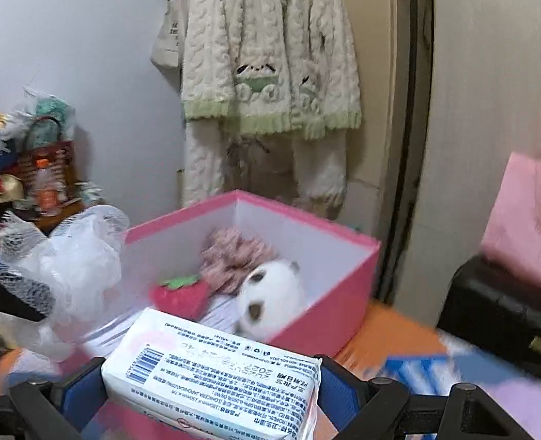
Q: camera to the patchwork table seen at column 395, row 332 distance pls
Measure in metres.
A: 0.43 m
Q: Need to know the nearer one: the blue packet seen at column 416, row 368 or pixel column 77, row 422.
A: pixel column 77, row 422
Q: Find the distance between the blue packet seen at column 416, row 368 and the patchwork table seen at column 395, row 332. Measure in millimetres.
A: 86 mm
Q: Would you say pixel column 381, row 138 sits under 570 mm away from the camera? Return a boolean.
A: false
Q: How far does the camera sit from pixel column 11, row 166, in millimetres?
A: 1026 mm
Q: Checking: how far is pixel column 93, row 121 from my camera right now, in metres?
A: 1.32 m
